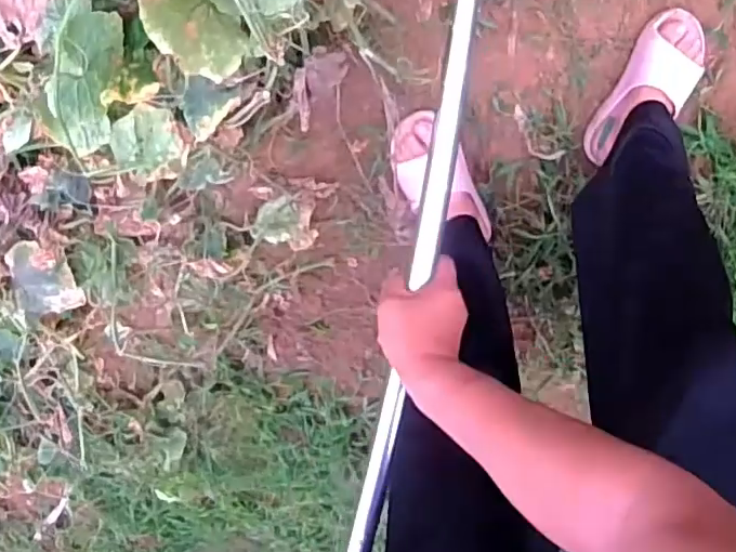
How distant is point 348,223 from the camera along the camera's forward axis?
102.4 centimetres

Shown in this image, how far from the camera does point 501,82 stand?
2.926 feet

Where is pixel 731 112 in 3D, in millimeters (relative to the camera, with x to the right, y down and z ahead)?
(562, -228, 890)

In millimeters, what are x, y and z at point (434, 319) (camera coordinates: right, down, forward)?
(55, 36, 548)

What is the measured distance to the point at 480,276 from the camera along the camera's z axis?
85.5 cm

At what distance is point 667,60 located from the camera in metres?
0.802

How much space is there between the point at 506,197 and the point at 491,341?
238 mm

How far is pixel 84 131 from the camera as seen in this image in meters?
0.762

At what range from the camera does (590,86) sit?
892 mm

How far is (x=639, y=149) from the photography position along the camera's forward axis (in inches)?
30.85

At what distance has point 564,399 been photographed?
117.4 centimetres

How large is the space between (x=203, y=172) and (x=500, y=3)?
436 millimetres

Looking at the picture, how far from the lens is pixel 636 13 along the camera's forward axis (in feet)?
2.665

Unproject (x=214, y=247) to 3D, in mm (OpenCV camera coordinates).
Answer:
(-223, -40, 954)
